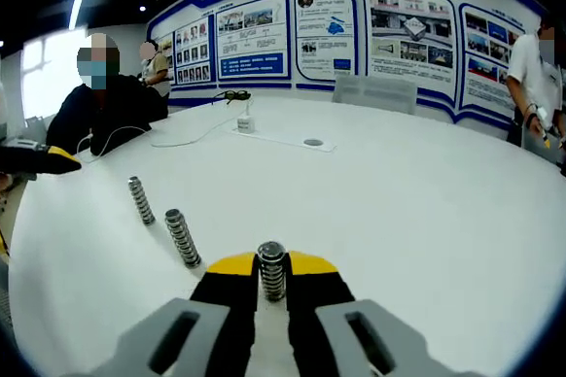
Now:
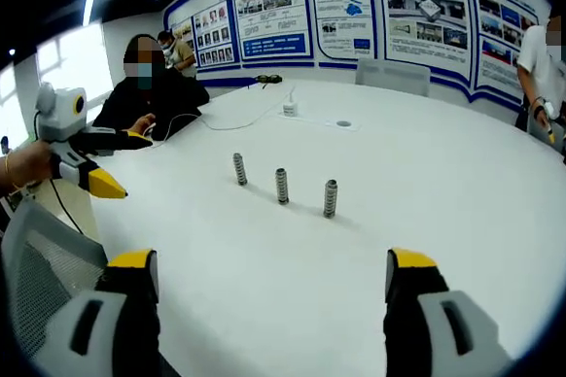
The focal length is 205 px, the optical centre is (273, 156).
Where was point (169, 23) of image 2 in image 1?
[152, 37]
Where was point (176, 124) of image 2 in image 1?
[117, 138]
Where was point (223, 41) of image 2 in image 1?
[201, 58]
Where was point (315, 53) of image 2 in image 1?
[293, 74]
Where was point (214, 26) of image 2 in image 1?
[194, 43]
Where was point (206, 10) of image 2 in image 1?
[188, 25]
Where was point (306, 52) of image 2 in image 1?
[284, 73]
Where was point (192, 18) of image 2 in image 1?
[173, 33]
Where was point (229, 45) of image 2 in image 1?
[207, 63]
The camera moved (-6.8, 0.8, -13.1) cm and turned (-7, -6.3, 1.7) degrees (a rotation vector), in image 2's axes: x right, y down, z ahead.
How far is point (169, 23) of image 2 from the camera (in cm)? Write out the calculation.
Same point in image 1: (152, 37)
Lens distortion: too large to triangulate
Depth by eye ≈ 346.0 cm
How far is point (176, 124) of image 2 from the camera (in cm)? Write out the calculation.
Same point in image 1: (117, 138)
Lens distortion: too large to triangulate
Depth by eye ≈ 63.8 cm
